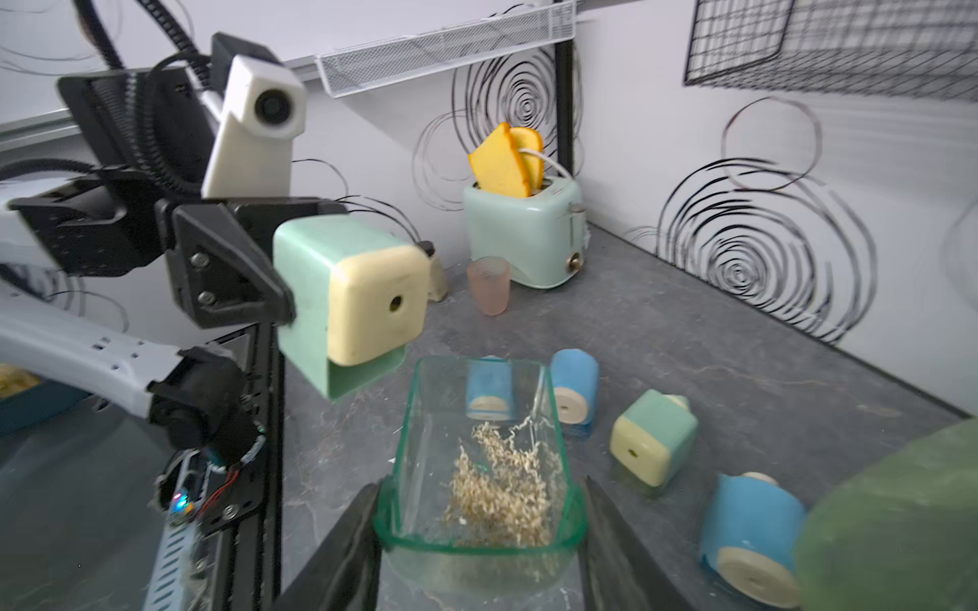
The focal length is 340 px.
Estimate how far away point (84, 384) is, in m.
0.36
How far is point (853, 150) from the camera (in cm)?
39.8
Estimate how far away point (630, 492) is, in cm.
36.1
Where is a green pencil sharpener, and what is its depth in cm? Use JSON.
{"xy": [354, 276], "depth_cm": 14.5}
